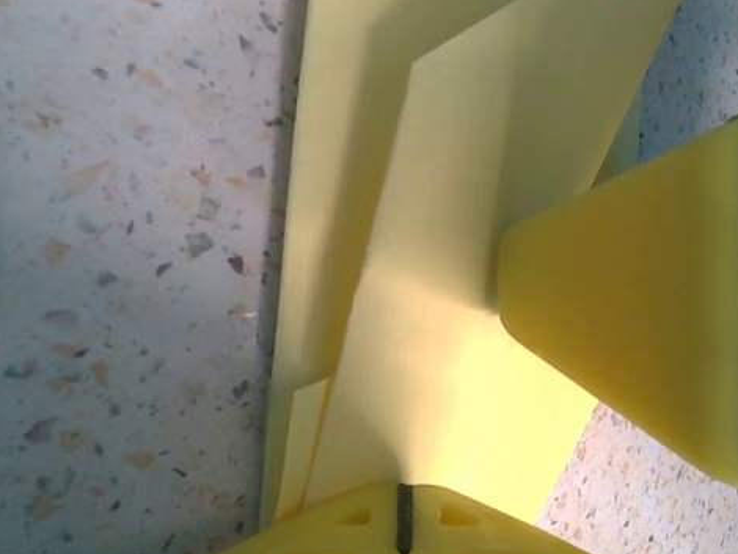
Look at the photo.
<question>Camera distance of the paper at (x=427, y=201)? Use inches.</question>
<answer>Maybe 3.4 inches.</answer>
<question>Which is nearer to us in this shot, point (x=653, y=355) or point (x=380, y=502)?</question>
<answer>Looks like point (x=653, y=355).</answer>
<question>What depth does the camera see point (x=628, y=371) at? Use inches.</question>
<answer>I'd say 2.6 inches.</answer>
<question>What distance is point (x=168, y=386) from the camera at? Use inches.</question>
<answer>I'd say 2.9 inches.</answer>
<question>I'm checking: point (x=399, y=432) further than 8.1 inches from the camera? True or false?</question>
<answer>false</answer>
